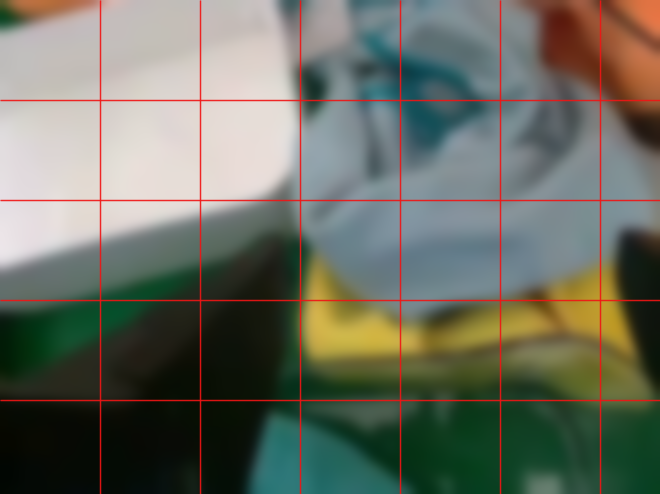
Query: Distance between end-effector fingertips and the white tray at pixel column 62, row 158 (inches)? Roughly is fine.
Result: 12
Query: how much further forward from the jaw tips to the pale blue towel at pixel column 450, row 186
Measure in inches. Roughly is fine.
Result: 4
